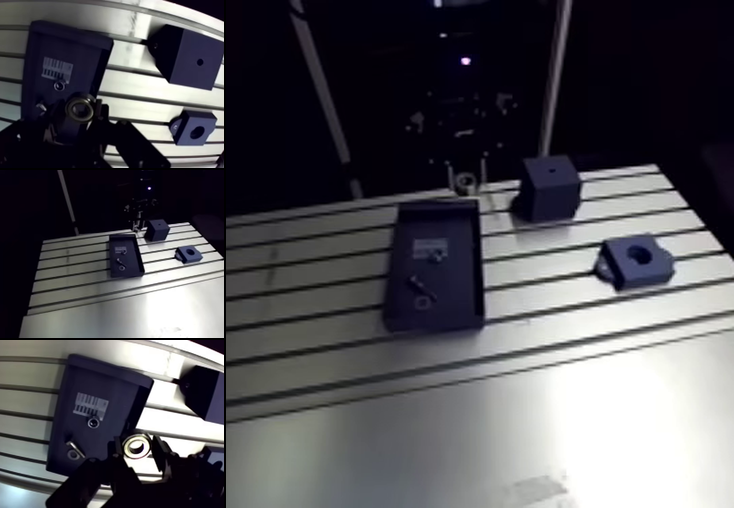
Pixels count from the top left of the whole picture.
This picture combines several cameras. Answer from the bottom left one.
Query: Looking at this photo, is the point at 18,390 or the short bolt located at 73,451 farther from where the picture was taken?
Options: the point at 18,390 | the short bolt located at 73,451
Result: the short bolt located at 73,451
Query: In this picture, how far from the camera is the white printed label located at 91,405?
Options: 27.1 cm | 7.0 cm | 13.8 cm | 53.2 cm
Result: 27.1 cm
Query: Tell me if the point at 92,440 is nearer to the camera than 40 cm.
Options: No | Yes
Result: Yes
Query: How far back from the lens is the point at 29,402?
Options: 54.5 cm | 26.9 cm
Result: 26.9 cm
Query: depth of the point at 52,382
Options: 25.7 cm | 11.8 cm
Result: 25.7 cm
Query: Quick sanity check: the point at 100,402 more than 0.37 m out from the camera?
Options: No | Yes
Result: No
